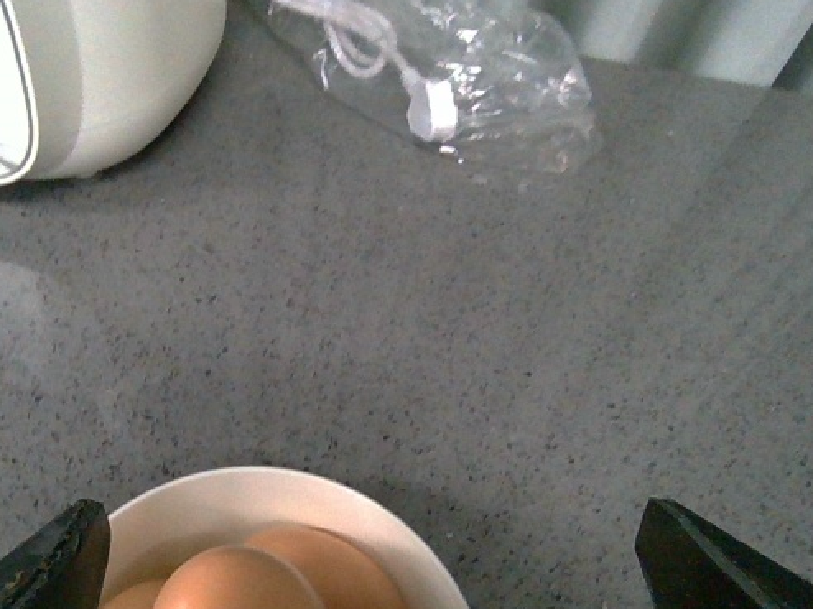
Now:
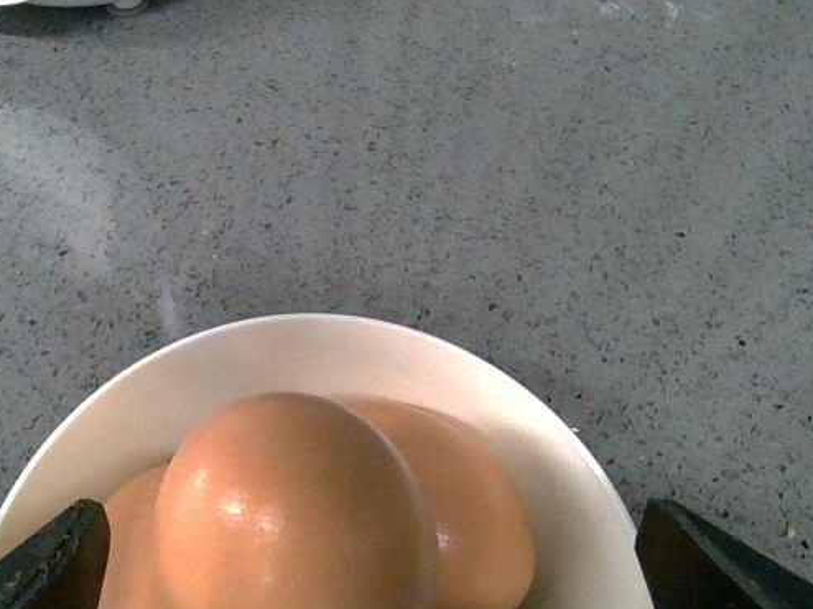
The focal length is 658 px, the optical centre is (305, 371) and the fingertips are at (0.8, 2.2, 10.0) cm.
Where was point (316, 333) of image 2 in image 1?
[251, 480]
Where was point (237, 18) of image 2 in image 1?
[178, 188]
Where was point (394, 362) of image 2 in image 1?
[309, 503]
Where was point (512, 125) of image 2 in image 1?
[401, 283]
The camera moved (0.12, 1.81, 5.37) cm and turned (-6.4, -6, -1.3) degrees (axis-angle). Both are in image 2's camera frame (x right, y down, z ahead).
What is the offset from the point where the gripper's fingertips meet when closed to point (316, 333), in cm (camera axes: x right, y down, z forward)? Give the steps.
Same point in image 1: (251, 480)
Lens distortion: small
Without the rotation = (251, 480) rotated by (6.4, 6, 1.3) degrees = (319, 405)
Disparity in y = 405 - 333 = 72 px
Pixels from centre = 405 - 371 = 34 px
Depth = (focal length * move down - pixels from centre * move ahead) / disparity = (658 * 1.81 - 34 * 5.37) / 72 = (1190.98 - 182.58) / 72 = 1008.4 / 72 = 14.0 cm
Right of the camera = (x - centre x) * depth / focal length = (316 - 305) * 14.0 / 658 = 0.2 cm
Down from the camera = (y - centre y) * depth / focal length = (333 - 371) * 14.0 / 658 = -0.8 cm
From the fingertips = (right, down, depth) - fingertips = (0.2, -0.8, 14.0) - (0.8, 2.2, 10.0) = (-0.6, -3.0, 4.0) cm
Between the fingers? no
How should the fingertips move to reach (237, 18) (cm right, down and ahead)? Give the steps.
Same point in image 1: (178, 188)
Lens distortion: small
Without the rotation = (178, 188) rotated by (6.4, 6, 1.3) degrees = (250, 107)
Disparity in y = 107 - 18 = 89 px
Pixels from centre = 107 - 371 = -264 px
Depth = (focal length * move down - pixels from centre * move ahead) / disparity = (658 * 1.81 - (-264) * 5.37) / 89 = (1190.98 - (-1417.68)) / 89 = 2608.66 / 89 = 29.3 cm
Right of the camera ≈ -3.1 cm
Down from the camera ≈ -15.9 cm
From the fingertips = (right, down, depth) - fingertips = (-3.1, -15.9, 29.3) - (0.8, 2.2, 10.0) = (-3.9, -18.1, 19.3) cm
Between the fingers? no
